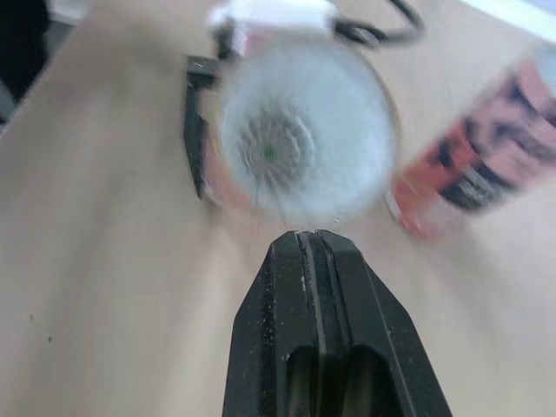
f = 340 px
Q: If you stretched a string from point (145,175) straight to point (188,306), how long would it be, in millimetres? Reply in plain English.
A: Straight line: 96mm.
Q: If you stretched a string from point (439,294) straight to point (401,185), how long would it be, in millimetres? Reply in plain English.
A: Straight line: 91mm.
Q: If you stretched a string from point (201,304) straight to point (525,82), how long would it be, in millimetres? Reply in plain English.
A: Straight line: 223mm.
